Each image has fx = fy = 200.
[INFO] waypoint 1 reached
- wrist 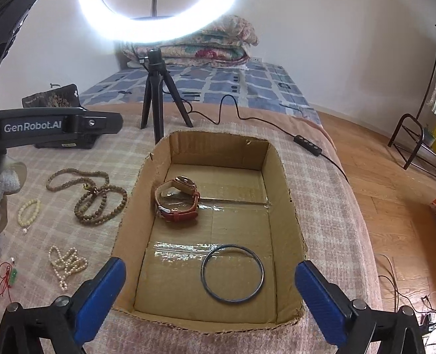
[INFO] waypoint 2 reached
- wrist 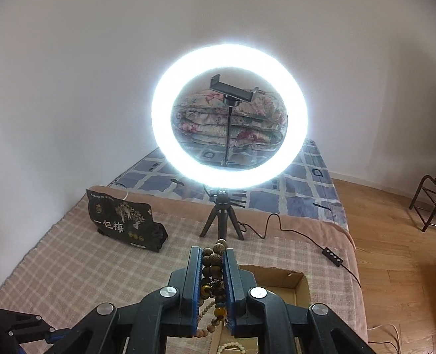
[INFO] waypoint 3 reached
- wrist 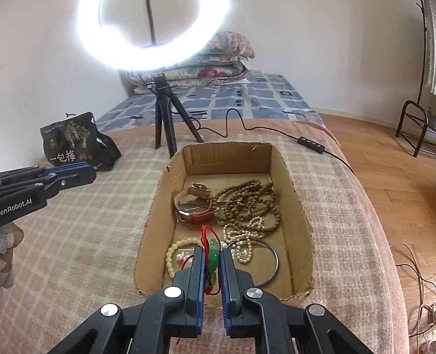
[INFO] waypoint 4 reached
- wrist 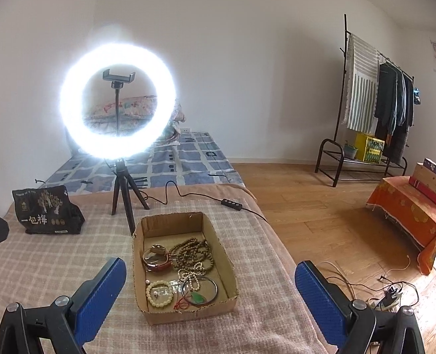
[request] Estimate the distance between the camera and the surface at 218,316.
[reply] 30.5 cm
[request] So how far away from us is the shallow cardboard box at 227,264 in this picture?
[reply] 36.5 cm
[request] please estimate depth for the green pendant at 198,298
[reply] 33.2 cm
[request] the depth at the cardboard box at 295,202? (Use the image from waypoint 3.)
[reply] 23.9 cm
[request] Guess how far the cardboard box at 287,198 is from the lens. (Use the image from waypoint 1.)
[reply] 23.3 cm
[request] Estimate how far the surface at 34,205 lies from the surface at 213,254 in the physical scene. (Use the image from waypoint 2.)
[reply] 69.3 cm
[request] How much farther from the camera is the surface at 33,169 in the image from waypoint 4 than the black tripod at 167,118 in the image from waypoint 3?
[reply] 31.4 cm
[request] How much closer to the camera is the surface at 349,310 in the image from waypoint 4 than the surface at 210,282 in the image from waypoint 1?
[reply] 14.3 cm
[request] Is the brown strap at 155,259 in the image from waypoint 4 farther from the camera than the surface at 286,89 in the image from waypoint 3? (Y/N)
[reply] N
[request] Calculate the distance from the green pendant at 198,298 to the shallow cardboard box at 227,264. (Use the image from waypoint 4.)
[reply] 8.7 cm
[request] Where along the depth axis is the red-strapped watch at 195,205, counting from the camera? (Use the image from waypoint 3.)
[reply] 31.9 cm
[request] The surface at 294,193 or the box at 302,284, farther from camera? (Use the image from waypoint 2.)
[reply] the surface at 294,193
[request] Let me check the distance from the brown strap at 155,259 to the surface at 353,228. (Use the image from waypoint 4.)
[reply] 126.2 cm
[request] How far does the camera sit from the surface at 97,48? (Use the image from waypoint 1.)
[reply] 77.6 cm
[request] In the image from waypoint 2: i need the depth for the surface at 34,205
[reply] 46.2 cm
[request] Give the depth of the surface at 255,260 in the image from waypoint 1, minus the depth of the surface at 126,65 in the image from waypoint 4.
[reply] -14.2 cm
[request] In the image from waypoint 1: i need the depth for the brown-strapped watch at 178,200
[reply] 28.1 cm
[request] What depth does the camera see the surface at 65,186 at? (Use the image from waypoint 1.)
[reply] 29.5 cm
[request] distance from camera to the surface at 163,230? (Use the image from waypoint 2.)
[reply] 51.9 cm
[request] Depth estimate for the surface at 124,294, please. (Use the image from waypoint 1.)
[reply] 15.7 cm
